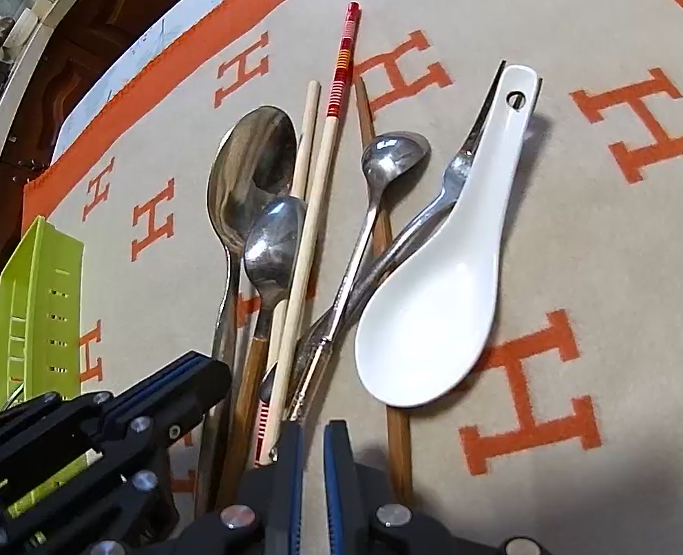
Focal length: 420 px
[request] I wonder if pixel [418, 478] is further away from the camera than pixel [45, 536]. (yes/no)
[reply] yes
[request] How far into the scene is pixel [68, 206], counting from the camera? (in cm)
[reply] 35.8
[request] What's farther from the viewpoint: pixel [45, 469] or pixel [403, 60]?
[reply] pixel [403, 60]
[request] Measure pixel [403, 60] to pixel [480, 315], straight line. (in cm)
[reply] 12.9
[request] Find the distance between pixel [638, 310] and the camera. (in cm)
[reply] 10.8
